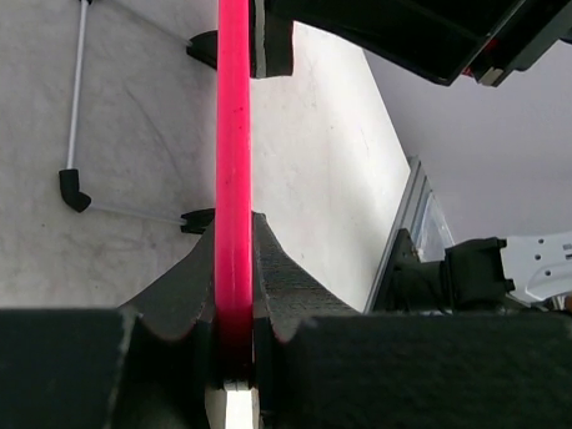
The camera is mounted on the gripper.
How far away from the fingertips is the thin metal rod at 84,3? About 23.7 centimetres.
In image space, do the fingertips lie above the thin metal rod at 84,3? No.
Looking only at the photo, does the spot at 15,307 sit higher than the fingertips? No.
